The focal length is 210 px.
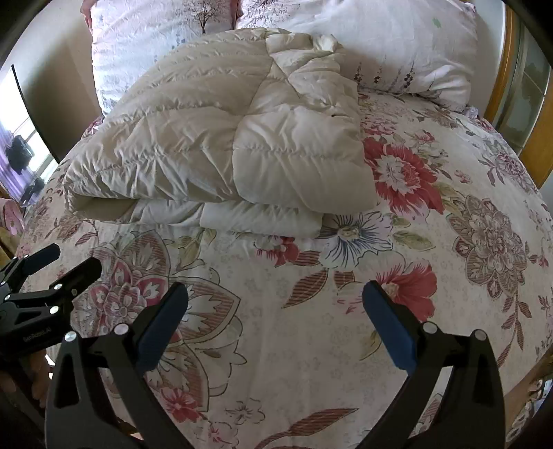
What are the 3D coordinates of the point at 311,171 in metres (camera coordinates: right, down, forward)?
(0.019, -0.028, 0.107)

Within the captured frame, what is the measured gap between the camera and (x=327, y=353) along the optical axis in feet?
0.365

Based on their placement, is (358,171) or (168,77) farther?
(168,77)

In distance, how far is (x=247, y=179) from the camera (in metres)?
0.110

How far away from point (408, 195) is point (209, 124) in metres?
0.184

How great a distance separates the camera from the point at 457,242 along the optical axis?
0.143 metres

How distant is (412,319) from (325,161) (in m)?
0.088

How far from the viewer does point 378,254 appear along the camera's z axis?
0.480ft

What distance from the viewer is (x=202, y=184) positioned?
113mm

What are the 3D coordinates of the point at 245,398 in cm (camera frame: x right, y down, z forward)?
(-1.9, 10.7, 9.8)

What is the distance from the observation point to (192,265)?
15.5 cm

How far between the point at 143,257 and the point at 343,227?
0.569 feet

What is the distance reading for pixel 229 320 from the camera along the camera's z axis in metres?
0.129

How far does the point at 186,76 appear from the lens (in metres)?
0.135

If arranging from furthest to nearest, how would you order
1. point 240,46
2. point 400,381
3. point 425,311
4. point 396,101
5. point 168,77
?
1. point 396,101
2. point 240,46
3. point 168,77
4. point 425,311
5. point 400,381

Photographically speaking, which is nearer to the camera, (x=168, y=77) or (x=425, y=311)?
(x=425, y=311)

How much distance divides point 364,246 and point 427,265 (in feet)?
0.187
